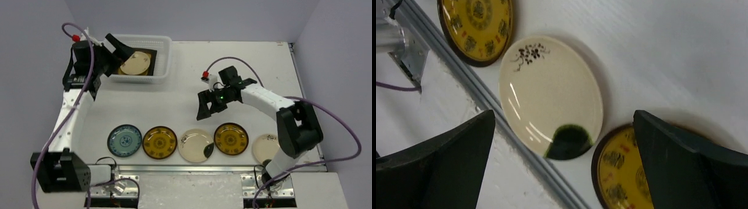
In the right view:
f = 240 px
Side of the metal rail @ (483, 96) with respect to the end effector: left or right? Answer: Left.
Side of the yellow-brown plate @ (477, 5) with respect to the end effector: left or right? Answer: Left.
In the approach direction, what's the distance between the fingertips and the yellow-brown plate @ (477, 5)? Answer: 206 millimetres.
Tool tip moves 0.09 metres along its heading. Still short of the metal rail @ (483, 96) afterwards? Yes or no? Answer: Yes.
